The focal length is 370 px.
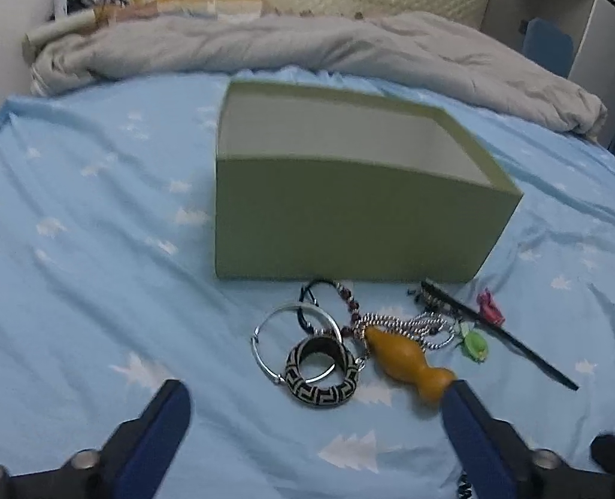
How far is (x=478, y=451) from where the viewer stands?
0.254 ft

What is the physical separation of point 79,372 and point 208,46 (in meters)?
0.69

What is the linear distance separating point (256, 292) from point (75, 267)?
0.17 meters

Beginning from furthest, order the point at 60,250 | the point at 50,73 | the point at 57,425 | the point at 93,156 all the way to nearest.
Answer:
the point at 50,73 → the point at 93,156 → the point at 60,250 → the point at 57,425

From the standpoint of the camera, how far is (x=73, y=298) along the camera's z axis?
25.3cm

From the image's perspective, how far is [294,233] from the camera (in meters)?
0.27

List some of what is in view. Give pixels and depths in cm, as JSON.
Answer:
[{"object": "bed", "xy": [54, 300], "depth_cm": 24.8}]

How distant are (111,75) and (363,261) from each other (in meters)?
0.69

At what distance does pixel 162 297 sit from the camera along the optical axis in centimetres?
27.2

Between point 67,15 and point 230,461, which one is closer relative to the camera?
point 230,461

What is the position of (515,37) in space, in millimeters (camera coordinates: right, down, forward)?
(1250, -1338, 1735)

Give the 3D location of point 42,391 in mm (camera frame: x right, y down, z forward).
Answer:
(-183, 92, 191)

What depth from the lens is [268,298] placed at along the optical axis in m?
0.29

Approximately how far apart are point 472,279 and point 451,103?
1.972ft

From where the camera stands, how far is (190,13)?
121.3 centimetres

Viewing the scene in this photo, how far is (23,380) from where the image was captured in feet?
0.63

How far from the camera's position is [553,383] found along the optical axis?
0.820 feet

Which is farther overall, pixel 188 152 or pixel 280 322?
pixel 188 152
